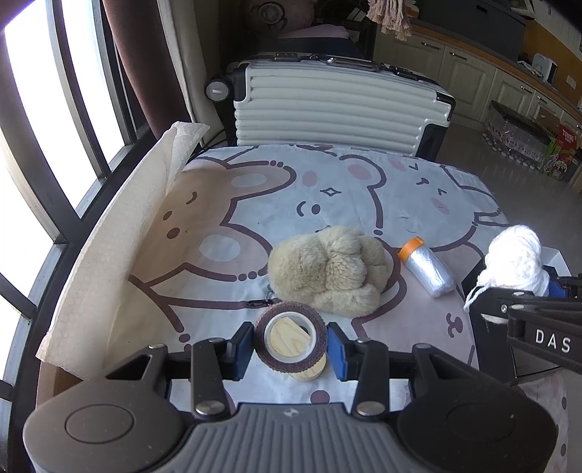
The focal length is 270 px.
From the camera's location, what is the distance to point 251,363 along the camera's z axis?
0.973 ft

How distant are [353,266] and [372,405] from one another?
24.5cm

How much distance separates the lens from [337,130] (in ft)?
1.74

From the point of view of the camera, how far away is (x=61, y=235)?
0.32m

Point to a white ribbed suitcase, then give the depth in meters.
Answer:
[327, 106], 0.485 meters

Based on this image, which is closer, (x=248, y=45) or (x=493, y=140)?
(x=248, y=45)

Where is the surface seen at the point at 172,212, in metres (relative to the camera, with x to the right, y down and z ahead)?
(-0.212, -0.096, 0.449)

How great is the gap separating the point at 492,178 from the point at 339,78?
0.91m

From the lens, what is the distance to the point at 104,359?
0.29 metres

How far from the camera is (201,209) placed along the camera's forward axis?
0.45 metres

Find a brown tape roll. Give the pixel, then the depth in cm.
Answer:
(290,342), 29.0 cm

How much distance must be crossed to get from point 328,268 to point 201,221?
0.24 meters

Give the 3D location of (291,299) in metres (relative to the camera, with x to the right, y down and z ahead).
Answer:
(0.002, 0.040, 0.314)

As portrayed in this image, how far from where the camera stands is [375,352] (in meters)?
0.09

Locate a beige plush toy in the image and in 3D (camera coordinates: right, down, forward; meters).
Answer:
(327, 269), at (0.042, 0.004, 0.300)

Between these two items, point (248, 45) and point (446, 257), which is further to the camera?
point (248, 45)

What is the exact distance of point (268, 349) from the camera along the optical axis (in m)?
0.14

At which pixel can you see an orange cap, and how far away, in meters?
(411, 248), 0.353 meters

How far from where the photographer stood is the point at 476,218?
0.46m

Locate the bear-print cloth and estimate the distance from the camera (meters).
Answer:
(254,203), 0.452 meters

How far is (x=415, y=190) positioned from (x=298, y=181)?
0.24 m

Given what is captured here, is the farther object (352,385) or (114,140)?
(114,140)
